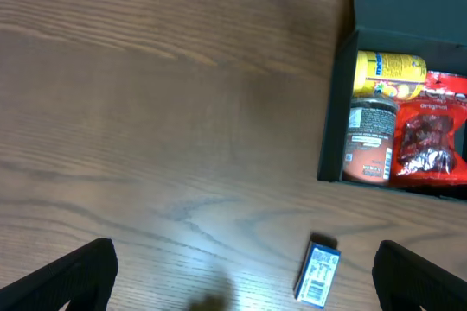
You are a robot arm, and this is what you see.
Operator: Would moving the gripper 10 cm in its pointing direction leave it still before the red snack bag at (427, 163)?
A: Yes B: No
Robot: A
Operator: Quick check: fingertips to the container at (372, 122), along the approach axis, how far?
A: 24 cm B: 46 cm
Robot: A
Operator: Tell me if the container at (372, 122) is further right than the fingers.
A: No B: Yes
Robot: B
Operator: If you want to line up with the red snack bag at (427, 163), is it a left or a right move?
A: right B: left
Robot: A
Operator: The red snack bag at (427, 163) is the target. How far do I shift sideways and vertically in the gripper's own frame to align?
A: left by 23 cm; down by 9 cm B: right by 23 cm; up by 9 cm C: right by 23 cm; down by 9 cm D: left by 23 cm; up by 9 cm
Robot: C
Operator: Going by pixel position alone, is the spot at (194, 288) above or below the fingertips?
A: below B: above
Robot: A
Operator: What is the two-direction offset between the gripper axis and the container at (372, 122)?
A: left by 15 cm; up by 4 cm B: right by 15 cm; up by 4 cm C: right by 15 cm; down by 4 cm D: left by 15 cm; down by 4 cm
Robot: C
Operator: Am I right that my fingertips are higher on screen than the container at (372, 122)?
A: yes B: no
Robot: B
